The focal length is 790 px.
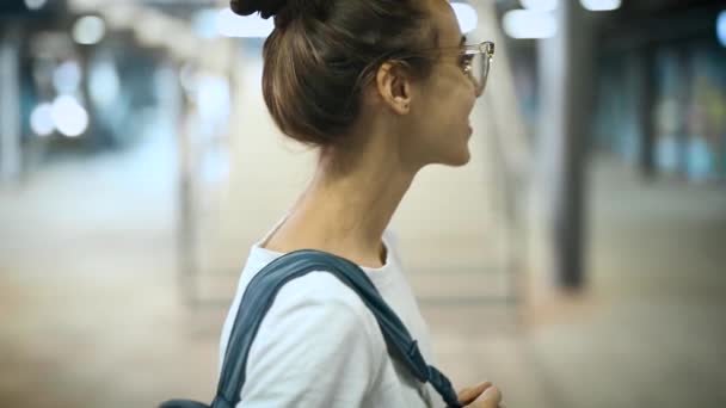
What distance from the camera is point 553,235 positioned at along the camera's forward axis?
708 centimetres

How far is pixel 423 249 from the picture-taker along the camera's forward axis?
5883 millimetres

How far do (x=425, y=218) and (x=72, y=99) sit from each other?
17.8m

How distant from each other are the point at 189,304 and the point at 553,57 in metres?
3.71

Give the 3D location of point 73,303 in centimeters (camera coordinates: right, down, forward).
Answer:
(-237, 82, 647)

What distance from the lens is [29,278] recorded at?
731 centimetres

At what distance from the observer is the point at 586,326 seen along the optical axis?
582cm

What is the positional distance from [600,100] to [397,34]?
25.8 meters

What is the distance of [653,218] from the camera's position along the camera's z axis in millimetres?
11352

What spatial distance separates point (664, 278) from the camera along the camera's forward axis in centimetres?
729

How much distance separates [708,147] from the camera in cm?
1609

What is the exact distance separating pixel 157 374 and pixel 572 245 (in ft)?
12.6

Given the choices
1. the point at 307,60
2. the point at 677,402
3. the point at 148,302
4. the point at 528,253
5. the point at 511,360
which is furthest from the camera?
the point at 528,253

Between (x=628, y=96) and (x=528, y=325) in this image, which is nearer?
(x=528, y=325)

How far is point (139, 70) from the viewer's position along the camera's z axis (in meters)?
27.6

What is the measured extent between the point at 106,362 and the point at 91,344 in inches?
17.7

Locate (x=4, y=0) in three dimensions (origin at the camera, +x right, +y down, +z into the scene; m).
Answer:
(-2.31, -1.31, 5.08)

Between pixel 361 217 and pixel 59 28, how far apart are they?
10825 millimetres

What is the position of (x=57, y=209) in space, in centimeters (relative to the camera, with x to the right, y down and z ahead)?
(-477, 8, 1235)

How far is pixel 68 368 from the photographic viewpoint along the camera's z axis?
4871mm

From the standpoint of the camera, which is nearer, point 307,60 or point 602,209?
point 307,60

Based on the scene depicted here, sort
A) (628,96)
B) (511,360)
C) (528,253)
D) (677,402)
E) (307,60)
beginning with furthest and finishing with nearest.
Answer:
(628,96) → (528,253) → (511,360) → (677,402) → (307,60)

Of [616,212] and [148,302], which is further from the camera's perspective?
[616,212]
